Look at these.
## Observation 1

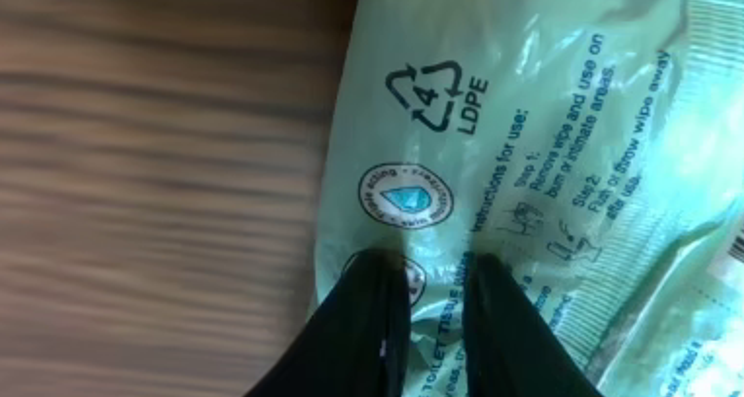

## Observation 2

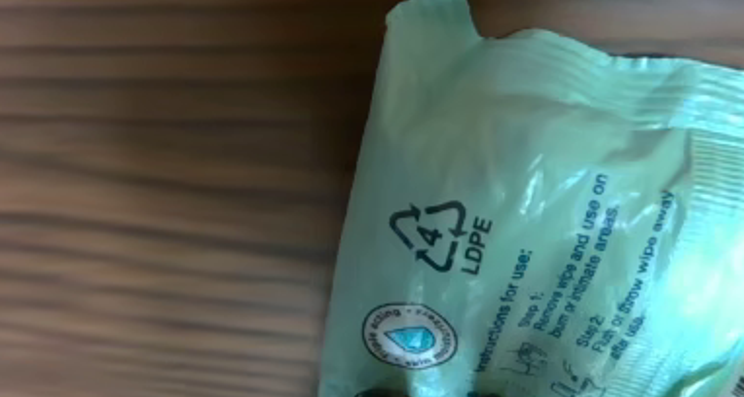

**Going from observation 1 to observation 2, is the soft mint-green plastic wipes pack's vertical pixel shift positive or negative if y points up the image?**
negative

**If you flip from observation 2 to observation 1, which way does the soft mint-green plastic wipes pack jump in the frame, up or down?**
up

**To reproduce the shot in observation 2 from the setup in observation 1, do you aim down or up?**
up

